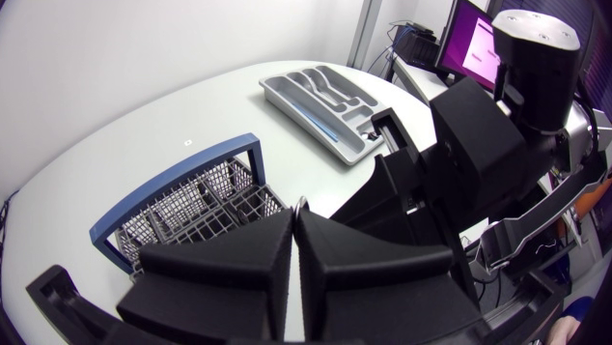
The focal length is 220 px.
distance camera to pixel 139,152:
16.7 inches
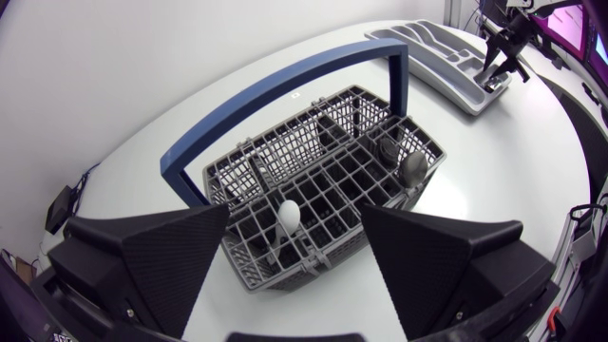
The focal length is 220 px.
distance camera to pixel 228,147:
16.3 inches
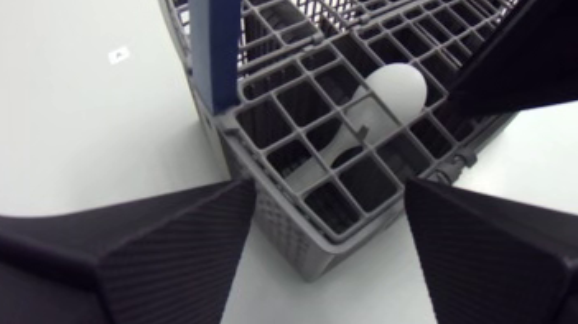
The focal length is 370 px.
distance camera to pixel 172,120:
10.6 inches
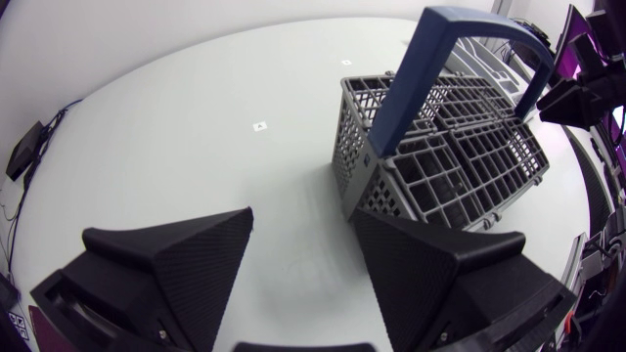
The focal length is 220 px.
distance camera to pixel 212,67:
15.7 inches
